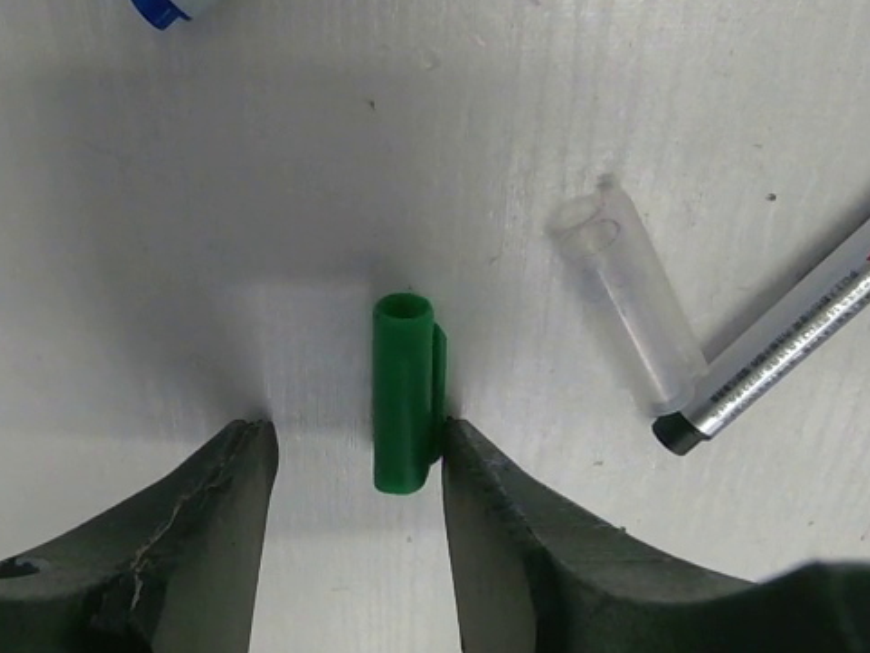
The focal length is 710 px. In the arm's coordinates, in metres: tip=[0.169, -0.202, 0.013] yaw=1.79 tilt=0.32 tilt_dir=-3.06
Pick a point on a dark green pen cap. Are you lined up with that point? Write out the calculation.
Dark green pen cap: pixel (407, 335)
Going straight down, the gripper lands at: (353, 429)
Offset right in the image ≈ 0.010 m
Offset up in the image ≈ 0.028 m
Image right, in the arm's axes = (cos(yaw), sin(yaw)) = (cos(1.79), sin(1.79)) = (-0.217, 0.976)
Image up, in the arm's axes = (-sin(yaw), cos(yaw)) = (-0.976, -0.217)
Move = offset right × image right + offset up × image up = 0.010 × (-0.217, 0.976) + 0.028 × (-0.976, -0.217) = (-0.029, 0.004) m
Target = tip + move = (0.169, -0.202) + (-0.029, 0.004) = (0.140, -0.198) m
Distance to move = √((-0.029)² + 0.004²) = 0.029 m
Lined up (within 0.02 m)? 0.029 ≥ 0.02, so no
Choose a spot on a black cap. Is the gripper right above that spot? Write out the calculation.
Black cap: pixel (671, 429)
Going straight down, the gripper lands at: (353, 429)
Offset right in the image ≈ 0.064 m
Offset up in the image ≈ 0.005 m
Image right, in the arm's axes = (cos(yaw), sin(yaw)) = (cos(1.79), sin(1.79)) = (-0.217, 0.976)
Image up, in the arm's axes = (-sin(yaw), cos(yaw)) = (-0.976, -0.217)
Move = offset right × image right + offset up × image up = 0.064 × (-0.217, 0.976) + 0.005 × (-0.976, -0.217) = (-0.019, 0.061) m
Target = tip + move = (0.169, -0.202) + (-0.019, 0.061) = (0.150, -0.141) m
Distance to move = √((-0.019)² + 0.061²) = 0.064 m
Lined up (within 0.02 m)? 0.064 ≥ 0.02, so no
